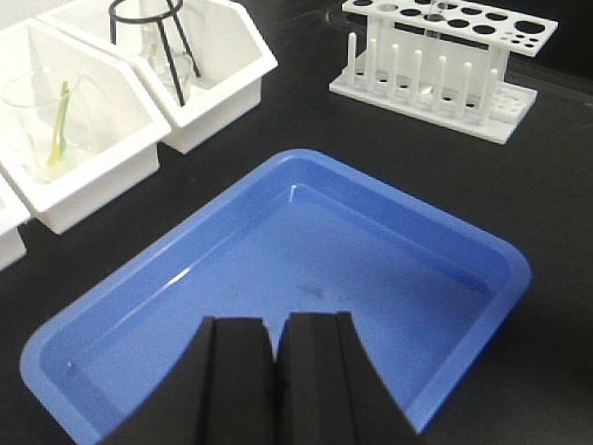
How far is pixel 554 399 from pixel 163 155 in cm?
44.1

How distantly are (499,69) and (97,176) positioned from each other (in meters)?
0.423

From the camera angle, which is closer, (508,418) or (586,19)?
(508,418)

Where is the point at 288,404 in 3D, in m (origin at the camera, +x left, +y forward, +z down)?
(0.001, 0.088, 0.028)

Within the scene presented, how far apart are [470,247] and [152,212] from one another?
0.985ft

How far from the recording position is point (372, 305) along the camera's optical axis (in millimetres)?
478

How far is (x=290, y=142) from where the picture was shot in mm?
645

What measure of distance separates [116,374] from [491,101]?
463mm

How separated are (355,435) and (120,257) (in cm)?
47.9

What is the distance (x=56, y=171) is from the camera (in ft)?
2.017

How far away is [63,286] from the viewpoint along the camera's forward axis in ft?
1.666

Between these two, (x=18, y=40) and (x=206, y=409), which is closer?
(x=206, y=409)

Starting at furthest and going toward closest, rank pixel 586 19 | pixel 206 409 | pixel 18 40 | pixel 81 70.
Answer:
pixel 586 19
pixel 18 40
pixel 81 70
pixel 206 409

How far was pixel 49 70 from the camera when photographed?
2.102ft

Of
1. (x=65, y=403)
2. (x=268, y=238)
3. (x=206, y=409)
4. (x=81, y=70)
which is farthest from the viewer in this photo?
(x=81, y=70)

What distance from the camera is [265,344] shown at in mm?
106

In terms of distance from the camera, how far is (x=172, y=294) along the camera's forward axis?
0.495 meters

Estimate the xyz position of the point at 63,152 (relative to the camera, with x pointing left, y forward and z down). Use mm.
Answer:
(253, 623, -75)

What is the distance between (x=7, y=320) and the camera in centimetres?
48.5

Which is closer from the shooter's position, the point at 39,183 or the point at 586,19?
the point at 39,183

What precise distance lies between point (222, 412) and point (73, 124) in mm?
581

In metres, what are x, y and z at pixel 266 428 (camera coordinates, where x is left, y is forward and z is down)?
(0.004, 0.085, 0.030)

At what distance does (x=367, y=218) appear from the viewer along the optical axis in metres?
0.549
